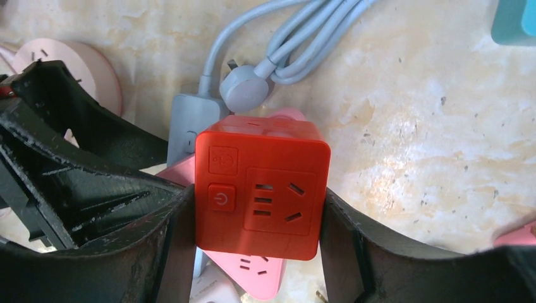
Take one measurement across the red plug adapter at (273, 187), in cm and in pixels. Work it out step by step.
Physical span ≈ 5.7 cm
Endpoints: (195, 180), (325, 192)
Span in the image = √((325 - 195)² + (192 - 180)²) = 131 px
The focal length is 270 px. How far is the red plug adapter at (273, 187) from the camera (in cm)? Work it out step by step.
Distance = focal length · physical span / span in the image = 270 · 5.7 / 131 = 11.7 cm
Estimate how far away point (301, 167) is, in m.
0.12
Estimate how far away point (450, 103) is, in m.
0.20
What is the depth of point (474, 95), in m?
0.20
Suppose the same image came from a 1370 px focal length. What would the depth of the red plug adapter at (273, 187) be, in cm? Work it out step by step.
Distance = focal length · physical span / span in the image = 1370 · 5.7 / 131 = 59.6 cm
